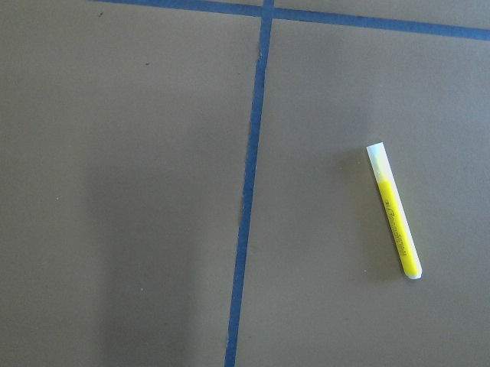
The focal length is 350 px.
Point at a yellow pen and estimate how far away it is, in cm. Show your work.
Pixel: (393, 211)
Endpoints: (374, 145), (415, 279)
Size in the image = √((415 − 374)² + (279 − 145)²) = 140 px
Actual size ≈ 13.1 cm
Distance from the camera = focal length × actual size ÷ size in the image = 350 × 13.1 ÷ 140 = 32.8 cm
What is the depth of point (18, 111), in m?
0.34
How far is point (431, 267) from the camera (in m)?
0.34
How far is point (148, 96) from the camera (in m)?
0.34
